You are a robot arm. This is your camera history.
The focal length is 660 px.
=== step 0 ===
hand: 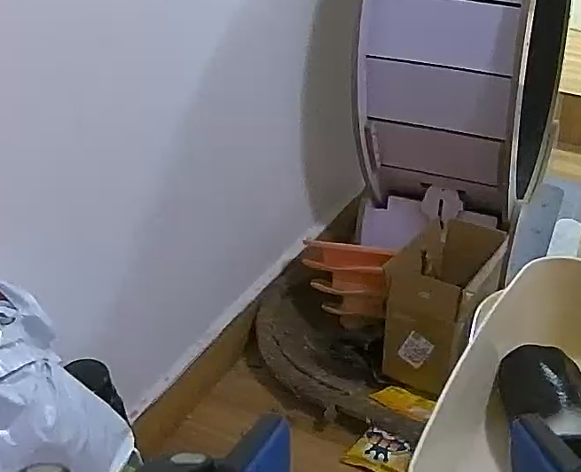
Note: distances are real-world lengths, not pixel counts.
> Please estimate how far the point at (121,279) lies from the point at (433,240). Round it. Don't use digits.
fifty centimetres
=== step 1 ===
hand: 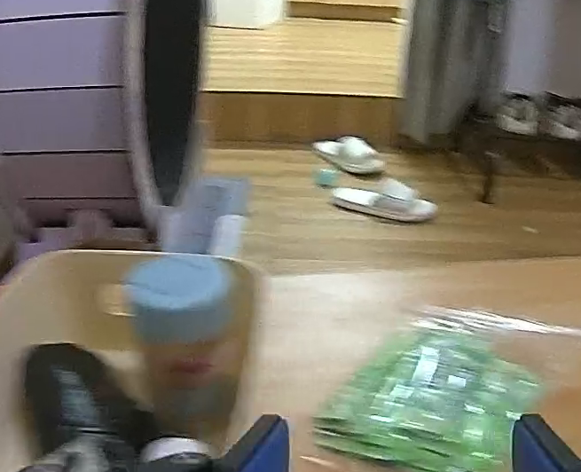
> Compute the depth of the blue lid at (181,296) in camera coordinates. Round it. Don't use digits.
twenty-nine centimetres
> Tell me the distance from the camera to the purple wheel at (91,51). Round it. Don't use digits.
ninety-six centimetres
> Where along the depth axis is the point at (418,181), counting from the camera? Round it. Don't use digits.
one hundred eighty-eight centimetres
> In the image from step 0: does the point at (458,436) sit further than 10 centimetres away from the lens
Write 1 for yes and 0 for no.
1
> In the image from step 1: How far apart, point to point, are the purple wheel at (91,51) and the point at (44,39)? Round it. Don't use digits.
eight centimetres
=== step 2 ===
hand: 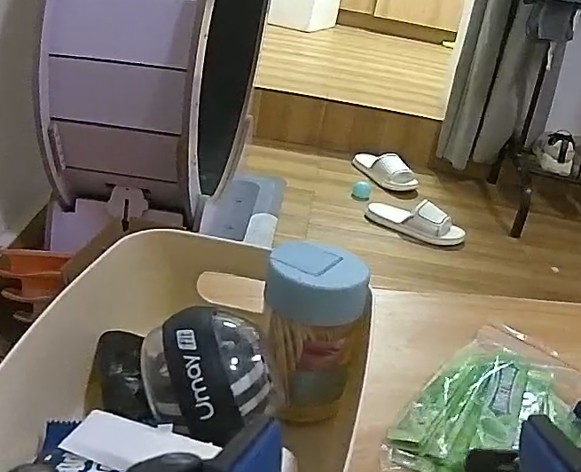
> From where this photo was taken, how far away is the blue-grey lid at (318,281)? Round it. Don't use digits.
thirty centimetres
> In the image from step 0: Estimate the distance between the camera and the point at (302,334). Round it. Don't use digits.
one hundred twelve centimetres
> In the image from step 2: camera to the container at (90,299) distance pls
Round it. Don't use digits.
thirty-one centimetres
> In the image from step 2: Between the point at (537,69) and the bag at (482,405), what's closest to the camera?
the bag at (482,405)
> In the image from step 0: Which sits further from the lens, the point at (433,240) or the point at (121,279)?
the point at (433,240)
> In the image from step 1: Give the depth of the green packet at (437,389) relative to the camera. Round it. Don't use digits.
thirty-three centimetres
